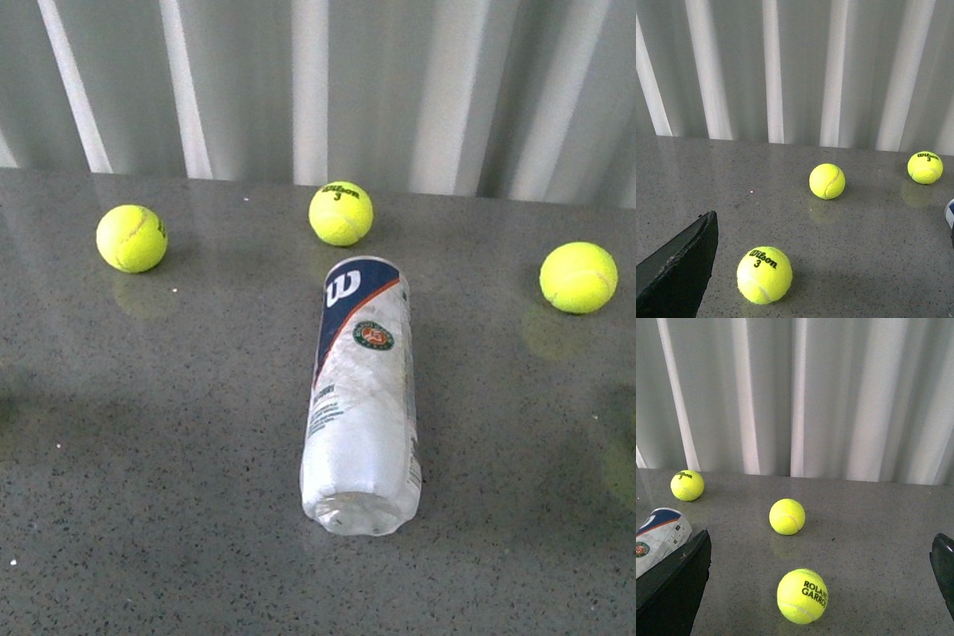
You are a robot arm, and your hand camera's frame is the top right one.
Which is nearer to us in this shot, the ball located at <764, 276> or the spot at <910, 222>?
the ball located at <764, 276>
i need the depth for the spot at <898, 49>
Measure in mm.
599mm
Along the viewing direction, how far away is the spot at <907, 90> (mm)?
627mm
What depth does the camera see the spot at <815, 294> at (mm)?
366mm
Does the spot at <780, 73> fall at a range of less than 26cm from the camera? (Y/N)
N
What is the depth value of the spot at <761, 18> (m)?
0.594m
